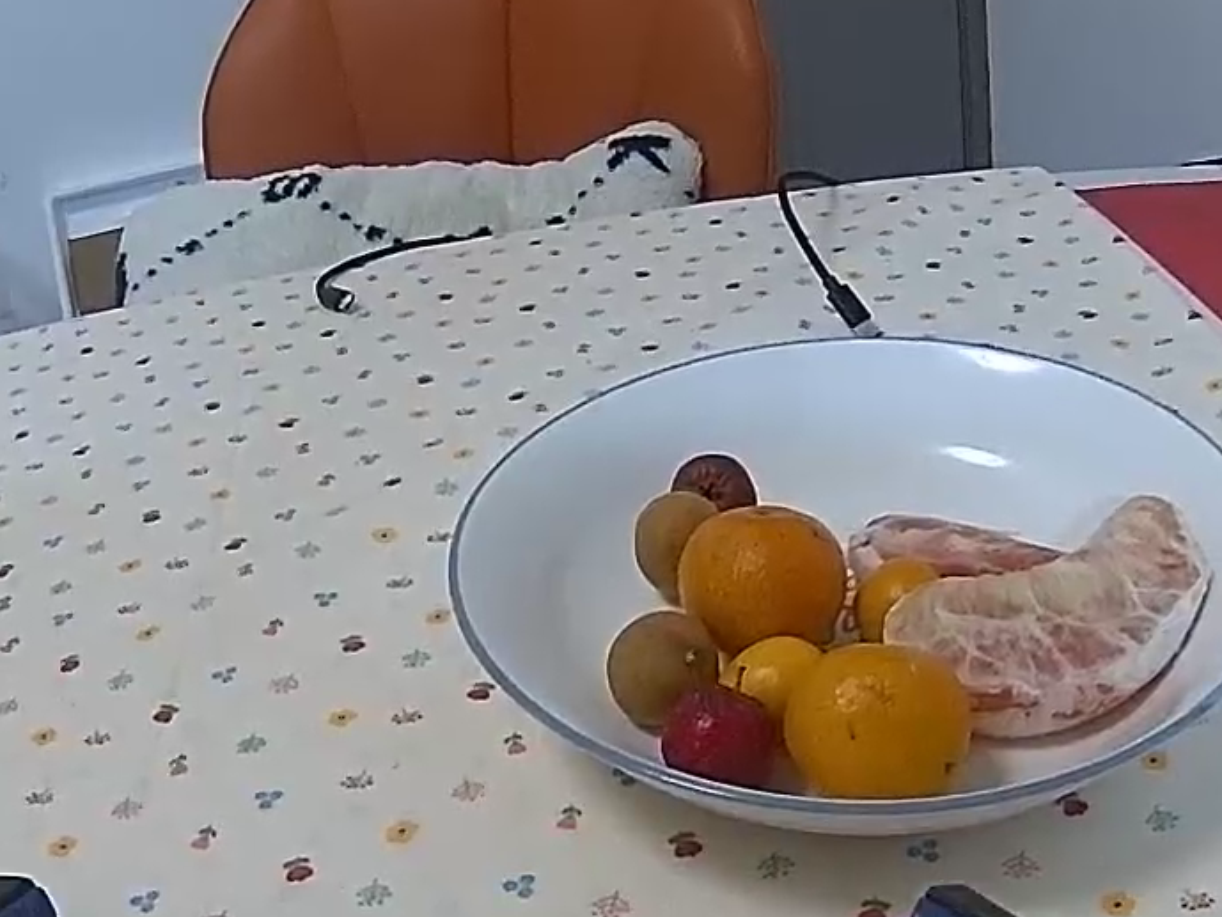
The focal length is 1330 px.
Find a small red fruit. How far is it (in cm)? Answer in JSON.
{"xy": [717, 736], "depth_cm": 27.5}
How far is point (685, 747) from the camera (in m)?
0.278
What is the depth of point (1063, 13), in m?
1.464
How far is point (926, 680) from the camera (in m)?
0.261
